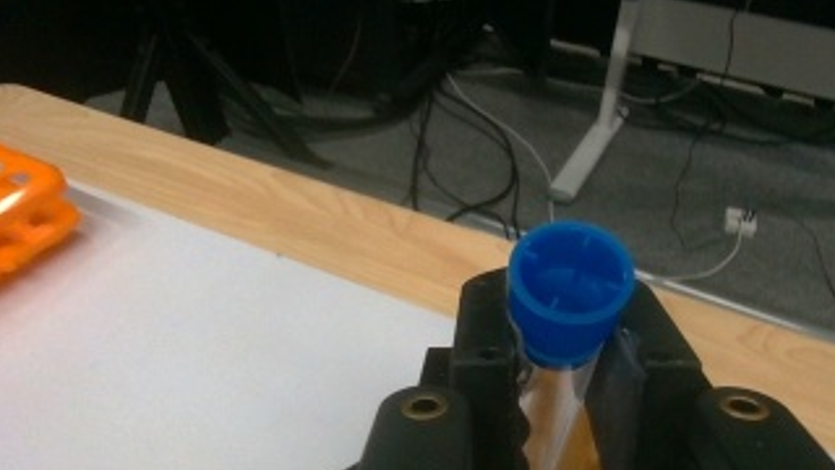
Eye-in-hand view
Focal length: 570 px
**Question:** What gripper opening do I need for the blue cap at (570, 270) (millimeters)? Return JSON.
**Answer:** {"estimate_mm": 18}

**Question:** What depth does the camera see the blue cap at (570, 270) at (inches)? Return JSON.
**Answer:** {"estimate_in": 3.6}

